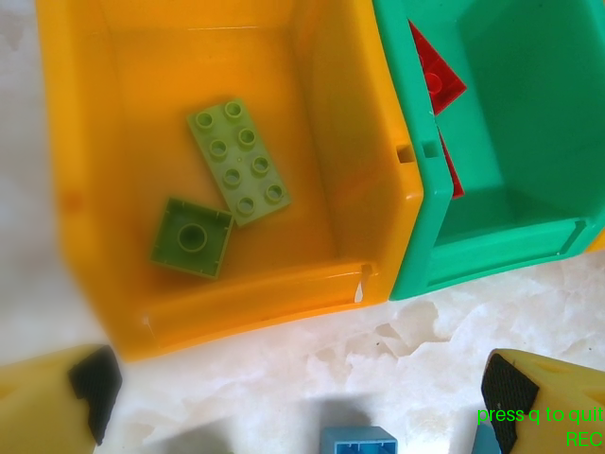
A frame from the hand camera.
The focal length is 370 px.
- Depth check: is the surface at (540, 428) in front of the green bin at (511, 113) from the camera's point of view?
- Yep.
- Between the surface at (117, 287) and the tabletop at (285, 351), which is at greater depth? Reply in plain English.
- Farther: the tabletop at (285, 351)
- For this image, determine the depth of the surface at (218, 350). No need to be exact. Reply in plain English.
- 7in.
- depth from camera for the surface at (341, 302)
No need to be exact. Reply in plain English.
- It's roughly 7in from the lens.
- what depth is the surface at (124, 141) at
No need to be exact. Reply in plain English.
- About 7in from the camera.
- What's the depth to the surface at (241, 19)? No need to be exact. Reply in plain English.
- Approximately 8in.
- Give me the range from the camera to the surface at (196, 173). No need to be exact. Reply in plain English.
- Roughly 8in.
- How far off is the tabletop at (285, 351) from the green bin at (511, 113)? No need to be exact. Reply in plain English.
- Estimated: 8in.
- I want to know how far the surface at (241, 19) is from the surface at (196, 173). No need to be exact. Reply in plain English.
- Straight line: 4in.
